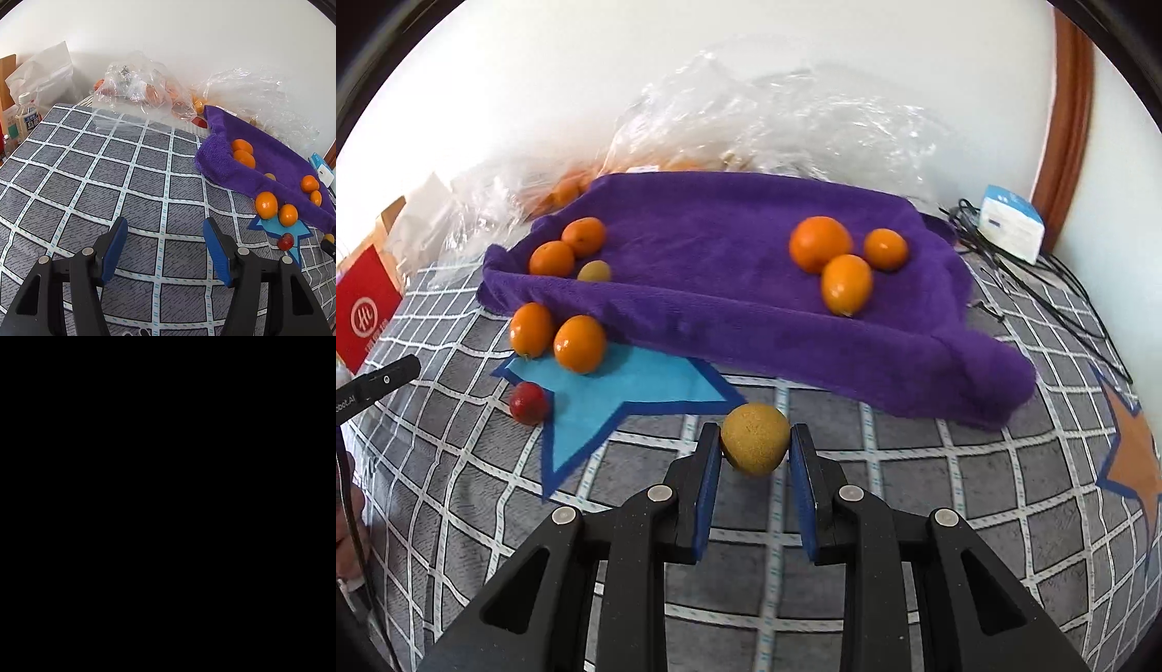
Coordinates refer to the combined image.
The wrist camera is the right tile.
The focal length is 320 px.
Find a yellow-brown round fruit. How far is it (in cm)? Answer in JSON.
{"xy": [755, 438], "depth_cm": 10.6}
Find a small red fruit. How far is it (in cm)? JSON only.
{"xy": [528, 403], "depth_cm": 13.3}
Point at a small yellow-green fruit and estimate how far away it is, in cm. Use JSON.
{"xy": [595, 270], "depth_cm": 19.7}
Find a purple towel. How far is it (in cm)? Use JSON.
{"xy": [739, 290], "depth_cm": 20.8}
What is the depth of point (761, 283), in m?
0.21
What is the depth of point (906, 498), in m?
0.12
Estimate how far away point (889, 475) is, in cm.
12.7
